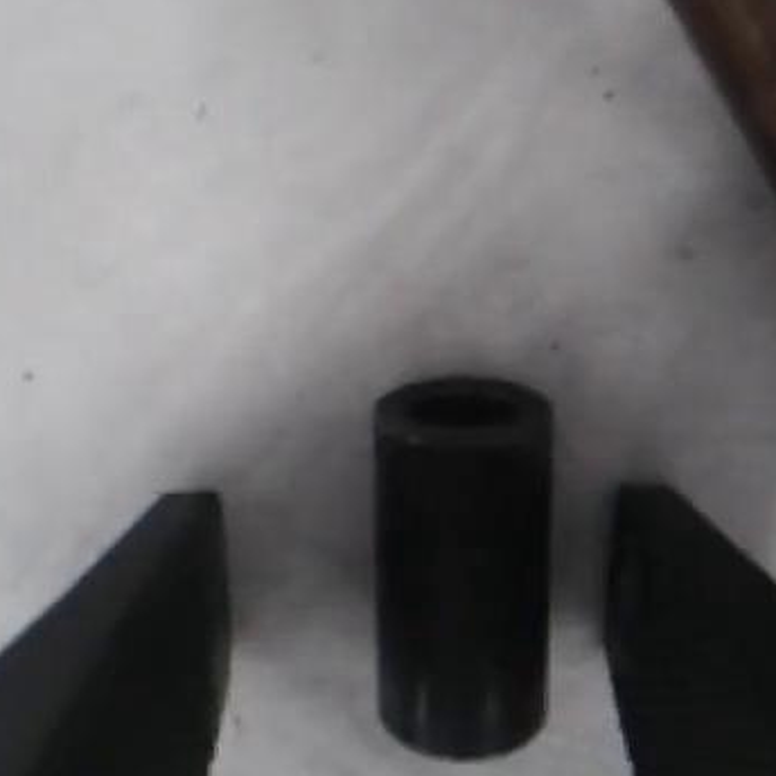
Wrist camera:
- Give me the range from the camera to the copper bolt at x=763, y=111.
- Its depth is about 10.5 centimetres.
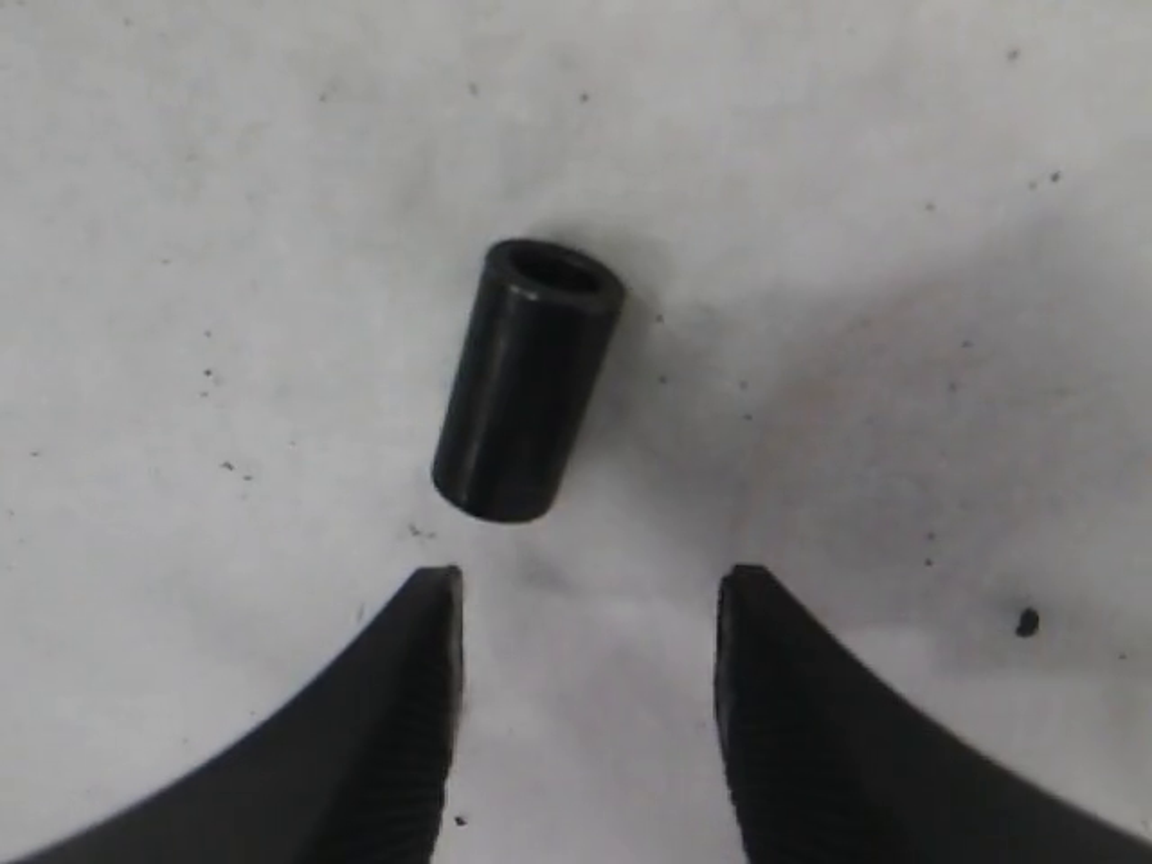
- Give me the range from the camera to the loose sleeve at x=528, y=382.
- Its depth is about 11.1 centimetres.
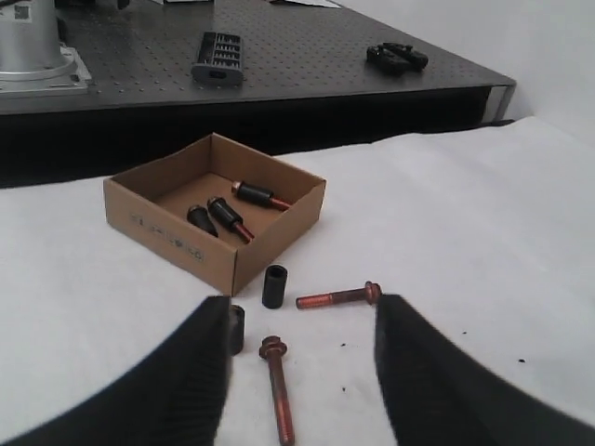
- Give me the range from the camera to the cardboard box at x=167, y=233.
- Its depth is about 38.5 centimetres.
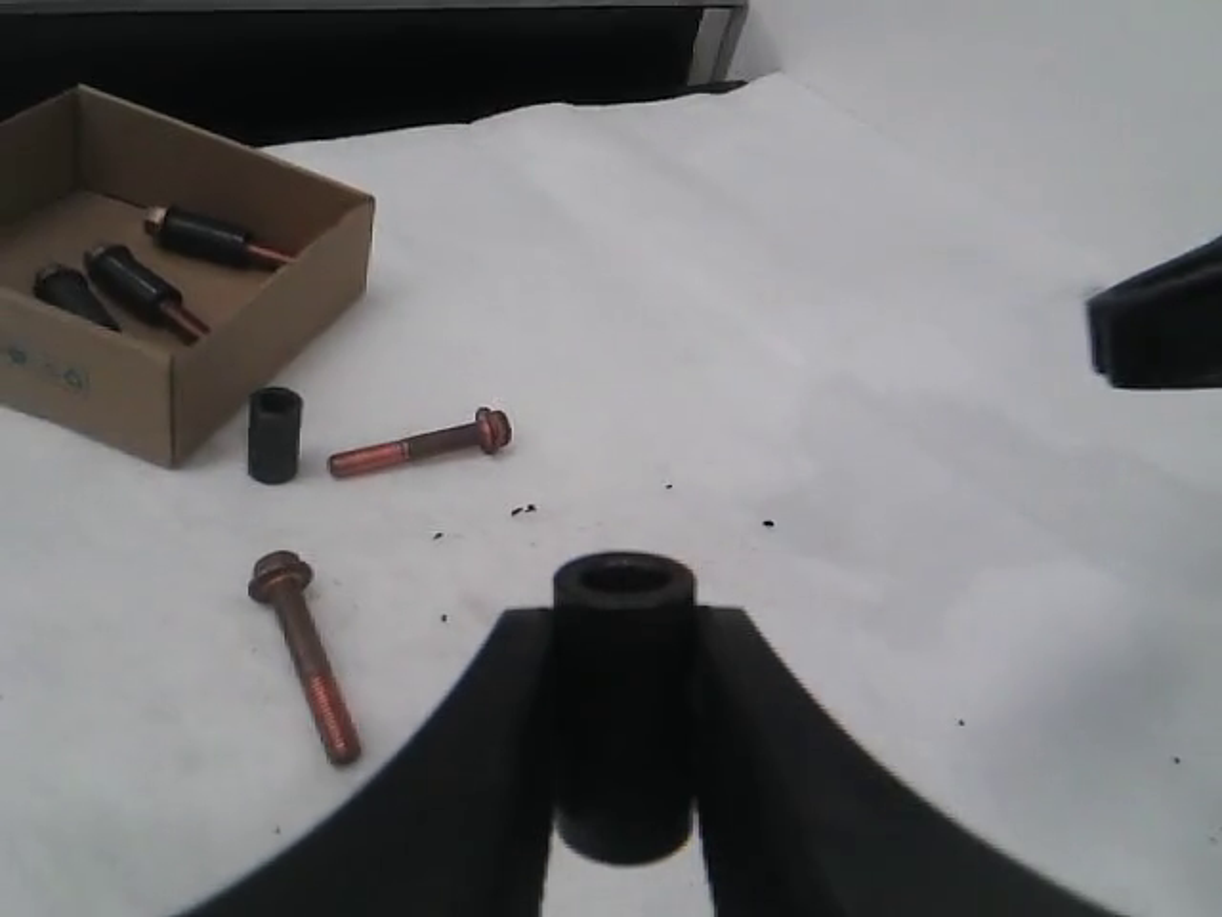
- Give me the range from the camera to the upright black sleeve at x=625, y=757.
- Its depth is about 10.4 centimetres.
